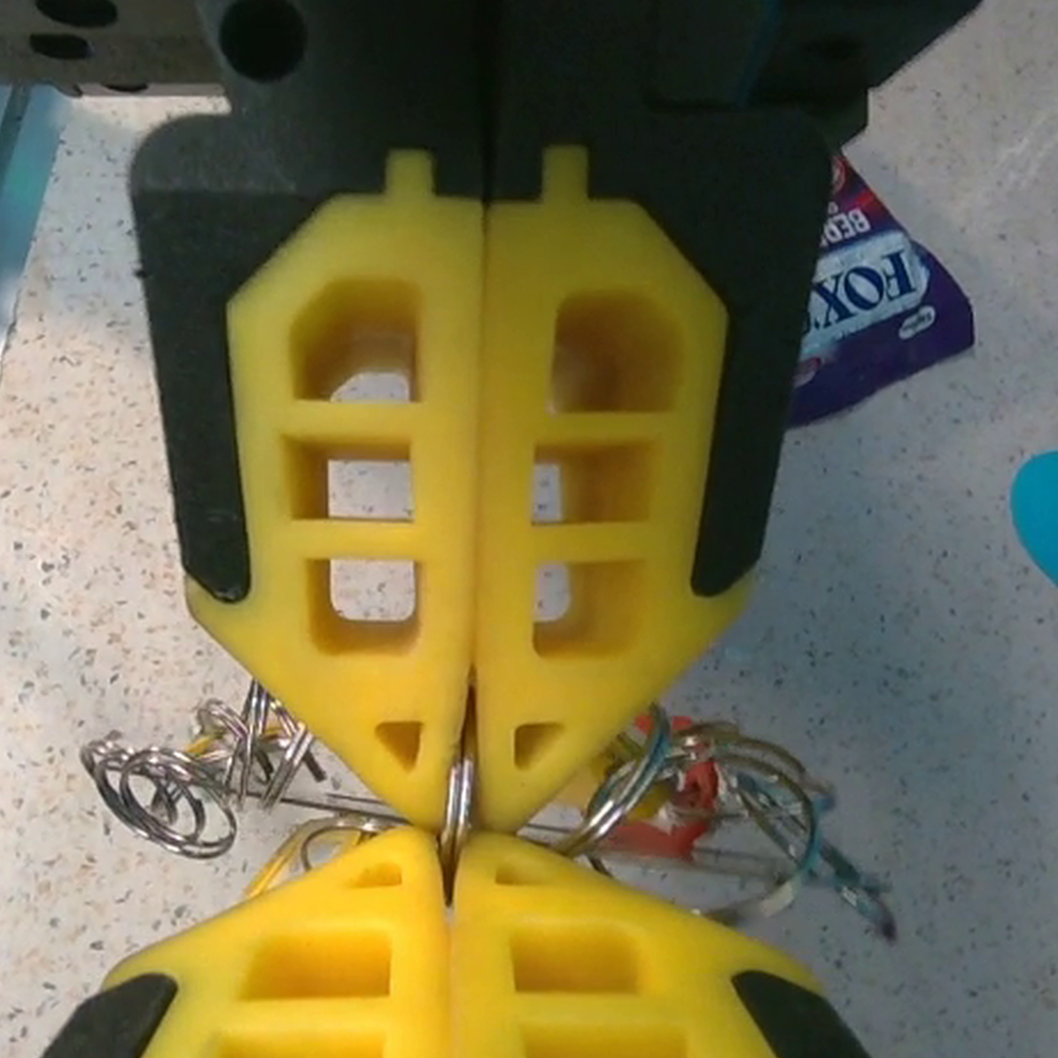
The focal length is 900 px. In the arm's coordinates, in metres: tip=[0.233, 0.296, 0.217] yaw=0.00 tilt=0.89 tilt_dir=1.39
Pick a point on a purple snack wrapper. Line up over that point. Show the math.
Purple snack wrapper: pixel (889, 315)
Going straight down, the gripper lands at: (308, 915)
Error right in the picture ~ 0.236 m
Error up in the picture ~ 0.240 m
Picture right, in the arm's axes = (cos(yaw), sin(yaw)) = (cos(0.00), sin(0.00)) = (1.000, 0.000)
Picture up, in the arm's axes = (-sin(yaw), cos(yaw)) = (0.000, 1.000)
Move = error right * picture right + error up * picture up = 0.236 * (1.000, 0.000) + 0.240 * (0.000, 1.000) = (0.236, 0.240) m
Target = tip + move = (0.233, 0.296) + (0.236, 0.240) = (0.469, 0.536) m
Distance to move = sqrt(0.236**2 + 0.240**2) = 0.337 m
Lined up before the move (within 0.02 m)? 0.337 >= 0.02, so no
